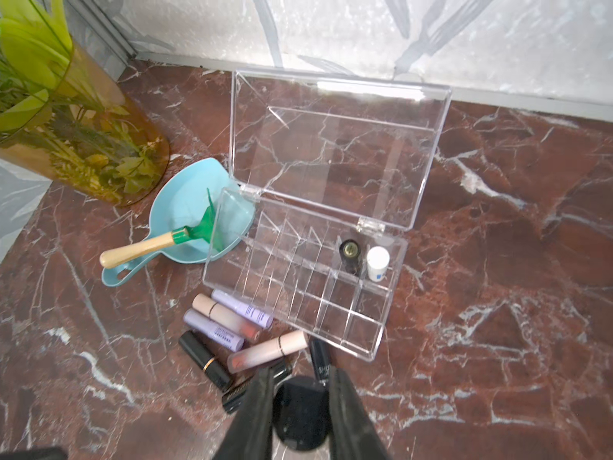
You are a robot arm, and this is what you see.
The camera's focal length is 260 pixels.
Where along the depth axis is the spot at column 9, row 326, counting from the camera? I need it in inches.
15.5 in.
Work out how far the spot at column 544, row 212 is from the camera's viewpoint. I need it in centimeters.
About 27.6 cm.
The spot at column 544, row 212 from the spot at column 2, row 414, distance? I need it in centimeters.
About 72.6 cm, straight-line.
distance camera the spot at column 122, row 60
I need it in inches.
The camera is 22.0 in from the spot at column 122, row 60.
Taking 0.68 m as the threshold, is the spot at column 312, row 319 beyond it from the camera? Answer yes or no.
No.
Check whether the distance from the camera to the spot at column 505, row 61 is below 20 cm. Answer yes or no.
No.
